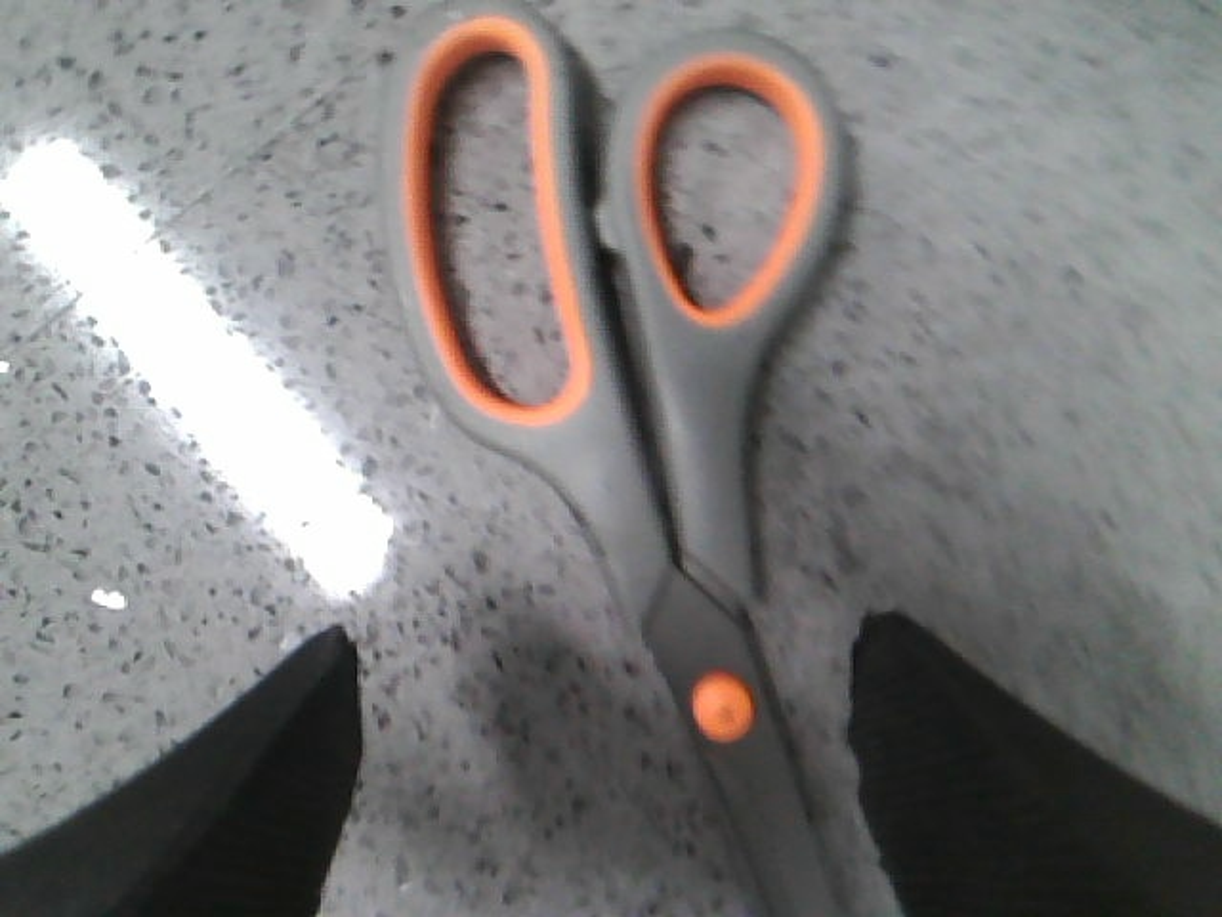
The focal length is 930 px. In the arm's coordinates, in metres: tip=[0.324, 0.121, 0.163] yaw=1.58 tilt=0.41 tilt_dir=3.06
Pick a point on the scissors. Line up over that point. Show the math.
Scissors: at (638, 440)
Where the gripper would land: (610, 635)
Error right in the image ≈ 0.005 m
Error up in the image ≈ 0.033 m
Image right, in the arm's axes = (cos(yaw), sin(yaw)) = (cos(1.58), sin(1.58)) = (-0.009, 1.000)
Image up, in the arm's axes = (-sin(yaw), cos(yaw)) = (-1.000, -0.009)
Move = error right × image right + error up × image up = 0.005 × (-0.009, 1.000) + 0.033 × (-1.000, -0.009) = (-0.033, 0.005) m
Goal = tip + move = (0.324, 0.121) + (-0.033, 0.005) = (0.291, 0.126) m
Distance to move = √((-0.033)² + 0.005²) = 0.033 m
Lined up before moving (within 0.02 m)? 0.033 ≥ 0.02, so no
